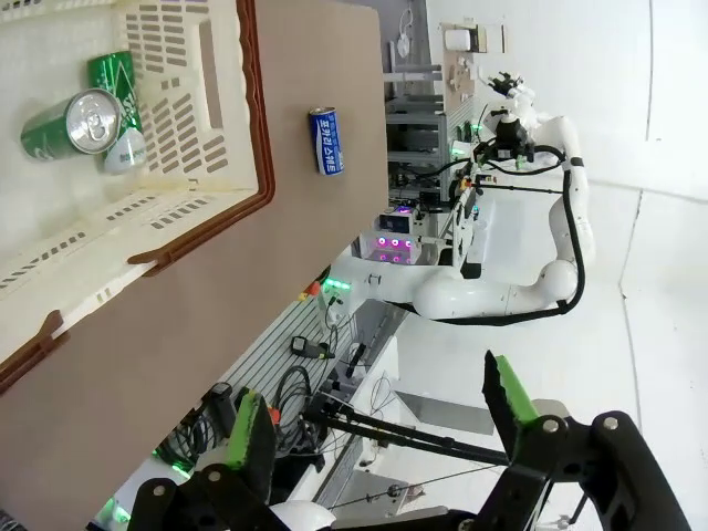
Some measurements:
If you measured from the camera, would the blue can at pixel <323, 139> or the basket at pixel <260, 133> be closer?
the basket

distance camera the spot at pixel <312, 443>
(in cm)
112.9cm

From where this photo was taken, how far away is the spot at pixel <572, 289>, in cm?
89.6cm

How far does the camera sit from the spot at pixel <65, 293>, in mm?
223mm

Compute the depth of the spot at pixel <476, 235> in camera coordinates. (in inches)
114.2in

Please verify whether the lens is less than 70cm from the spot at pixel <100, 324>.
yes

